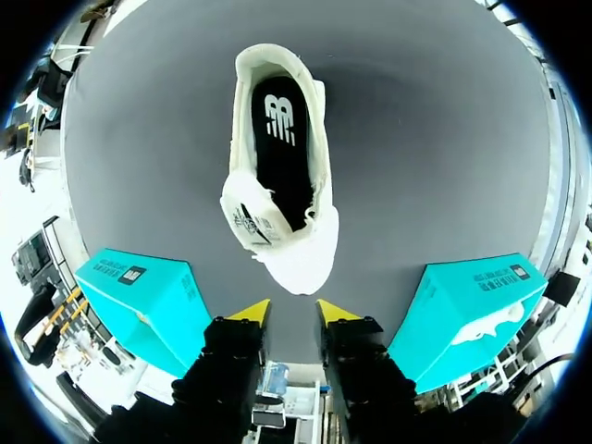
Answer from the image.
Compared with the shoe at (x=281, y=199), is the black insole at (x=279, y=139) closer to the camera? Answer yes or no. yes
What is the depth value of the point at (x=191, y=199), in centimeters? 27.2 centimeters
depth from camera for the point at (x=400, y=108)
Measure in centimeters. 19.1 centimeters
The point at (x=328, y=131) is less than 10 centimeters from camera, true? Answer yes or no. no
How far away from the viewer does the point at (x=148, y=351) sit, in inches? 14.7 inches
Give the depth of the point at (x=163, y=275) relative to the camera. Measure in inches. 11.1 inches
